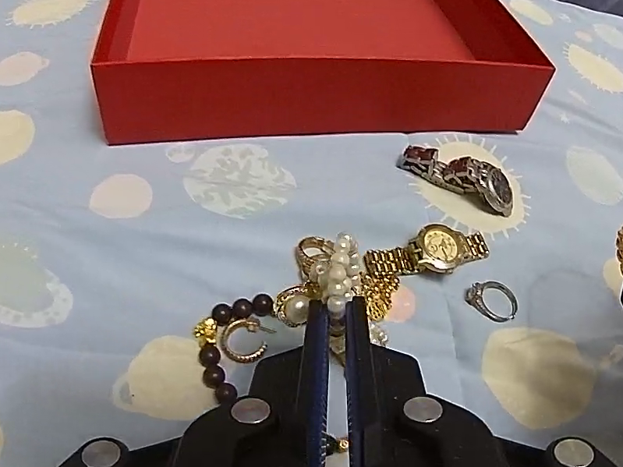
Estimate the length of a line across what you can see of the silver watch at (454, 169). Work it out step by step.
Real span ≈ 6.0 cm
Opposite edges: (408, 147), (513, 198)
Apparent span = √((513 - 408)² + (198 - 147)²) = 117 px
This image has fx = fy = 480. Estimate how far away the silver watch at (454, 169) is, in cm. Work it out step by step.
Distance from the camera = focal length × real span / apparent span = 480 × 6.0 / 117 = 24.6 cm
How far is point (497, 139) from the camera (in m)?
0.274
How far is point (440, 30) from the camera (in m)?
0.344
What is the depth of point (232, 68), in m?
0.203
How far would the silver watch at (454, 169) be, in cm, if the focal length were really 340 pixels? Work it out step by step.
Distance from the camera = focal length × real span / apparent span = 340 × 6.0 / 117 = 17.4 cm
